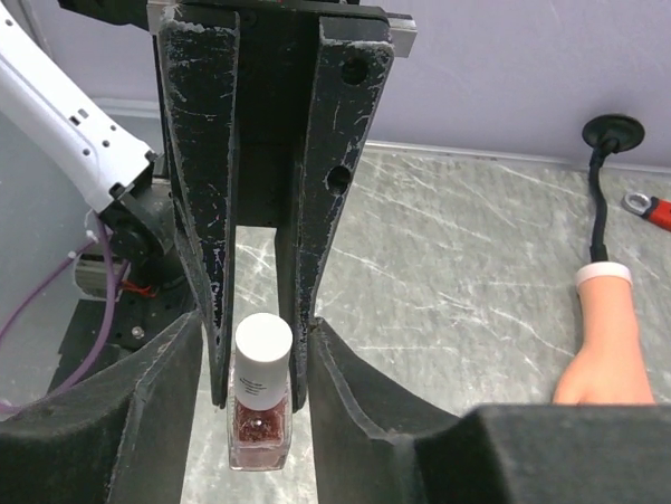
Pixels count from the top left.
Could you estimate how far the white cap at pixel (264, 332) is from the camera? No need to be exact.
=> 13 centimetres
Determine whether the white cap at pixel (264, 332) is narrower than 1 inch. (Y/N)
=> Y
